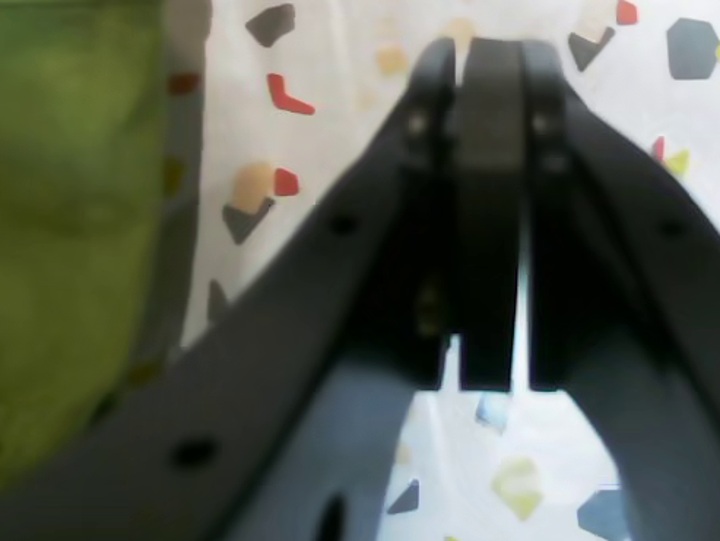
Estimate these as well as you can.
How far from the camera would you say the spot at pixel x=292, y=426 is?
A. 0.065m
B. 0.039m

A

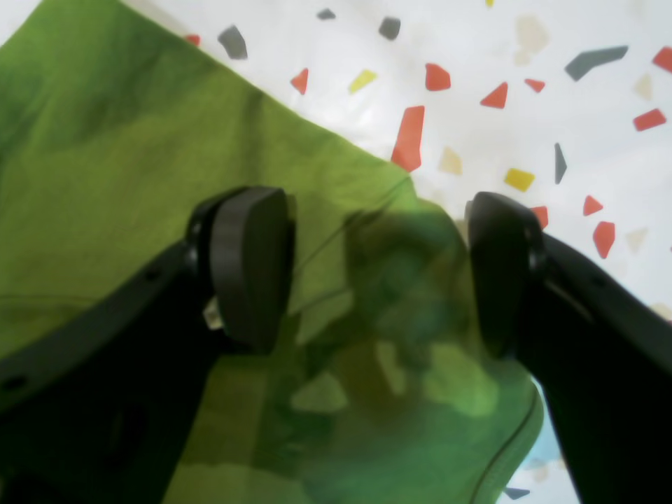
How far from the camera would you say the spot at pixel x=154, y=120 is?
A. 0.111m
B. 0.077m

A

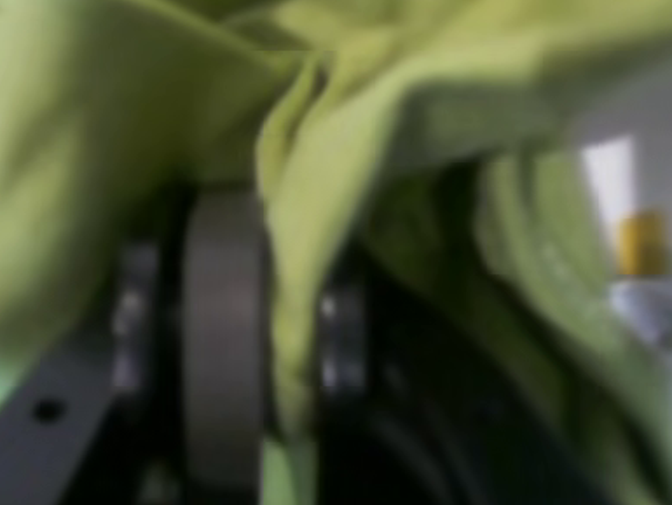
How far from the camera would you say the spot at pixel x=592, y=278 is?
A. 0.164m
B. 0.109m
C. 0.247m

B

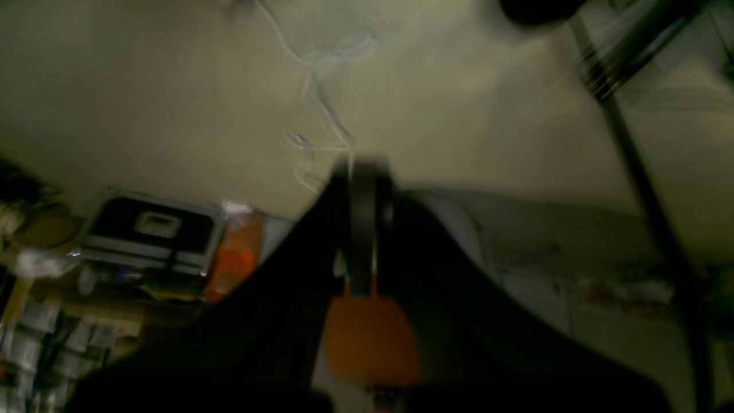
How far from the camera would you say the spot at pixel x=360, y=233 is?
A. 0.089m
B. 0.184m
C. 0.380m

A

